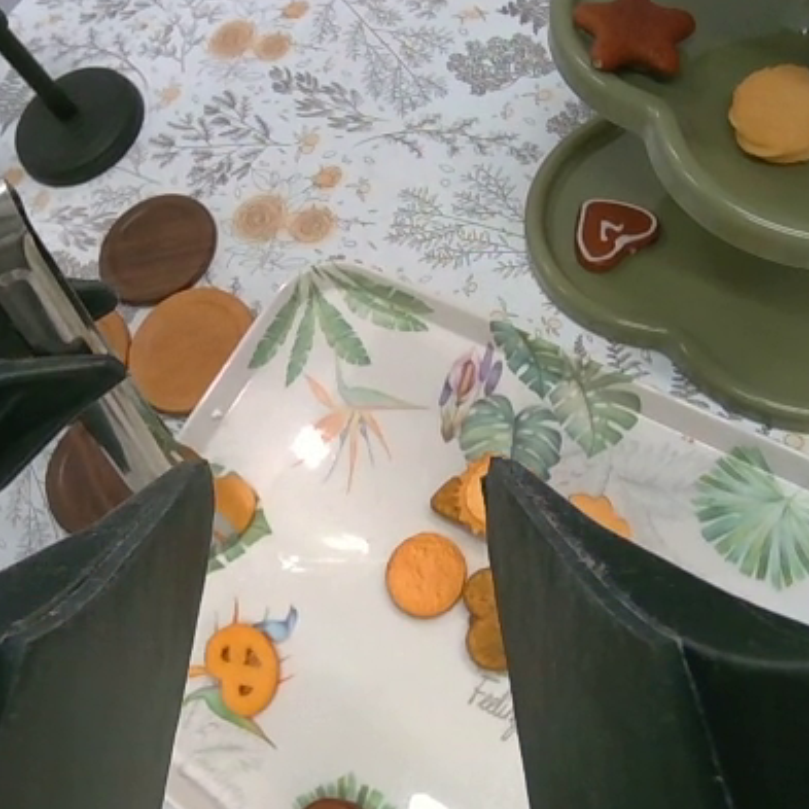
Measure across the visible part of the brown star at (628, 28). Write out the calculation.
Physical size ≈ 4.8 cm
Endpoints: (576, 23), (688, 35)
Apparent size = √((688 - 576)² + (35 - 23)²) = 113 px
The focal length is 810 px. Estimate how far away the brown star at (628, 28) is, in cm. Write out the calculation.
Distance from the camera = focal length · physical size / apparent size = 810 · 4.8 / 113 = 34.4 cm
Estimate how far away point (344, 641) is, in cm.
42.4
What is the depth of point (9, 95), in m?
0.69
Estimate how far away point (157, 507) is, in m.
0.12
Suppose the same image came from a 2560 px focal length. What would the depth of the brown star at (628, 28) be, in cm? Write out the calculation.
Distance from the camera = focal length · physical size / apparent size = 2560 · 4.8 / 113 = 108.7 cm
